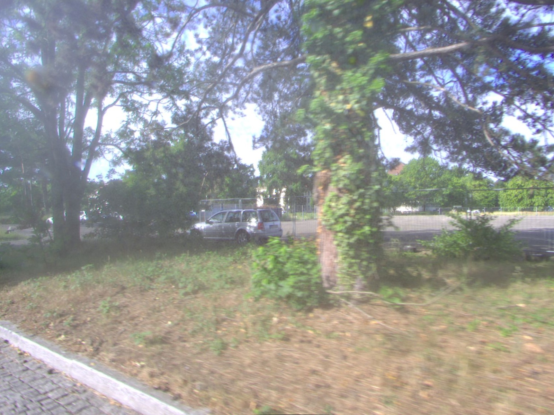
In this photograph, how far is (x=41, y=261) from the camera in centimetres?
878

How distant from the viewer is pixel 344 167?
3.80 metres

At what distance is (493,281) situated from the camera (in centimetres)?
518

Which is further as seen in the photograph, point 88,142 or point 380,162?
point 88,142

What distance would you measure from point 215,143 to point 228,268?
17.2 feet

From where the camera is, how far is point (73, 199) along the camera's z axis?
10.9 metres

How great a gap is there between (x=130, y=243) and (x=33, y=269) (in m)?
3.48

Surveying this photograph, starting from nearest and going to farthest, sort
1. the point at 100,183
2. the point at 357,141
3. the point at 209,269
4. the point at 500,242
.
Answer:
the point at 357,141
the point at 209,269
the point at 500,242
the point at 100,183

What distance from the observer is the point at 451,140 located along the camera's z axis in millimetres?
13025

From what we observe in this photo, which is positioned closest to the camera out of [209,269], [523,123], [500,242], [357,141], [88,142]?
[357,141]

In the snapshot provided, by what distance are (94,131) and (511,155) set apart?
13044 mm

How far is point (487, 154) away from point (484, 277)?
23.2 ft

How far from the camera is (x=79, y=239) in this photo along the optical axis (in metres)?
10.9

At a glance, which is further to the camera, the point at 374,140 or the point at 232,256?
the point at 232,256

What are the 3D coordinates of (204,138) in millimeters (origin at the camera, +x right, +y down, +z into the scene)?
(-2213, -2036, 10530)

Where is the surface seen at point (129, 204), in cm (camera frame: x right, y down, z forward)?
(-434, -9, 1022)

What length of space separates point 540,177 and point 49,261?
12.0m

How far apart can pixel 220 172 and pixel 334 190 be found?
8460 millimetres

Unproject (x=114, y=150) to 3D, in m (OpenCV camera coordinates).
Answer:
(-6.59, -2.20, 14.16)

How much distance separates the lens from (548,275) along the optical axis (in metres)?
5.61

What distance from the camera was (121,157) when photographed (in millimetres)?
14508

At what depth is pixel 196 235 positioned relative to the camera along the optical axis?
479 inches
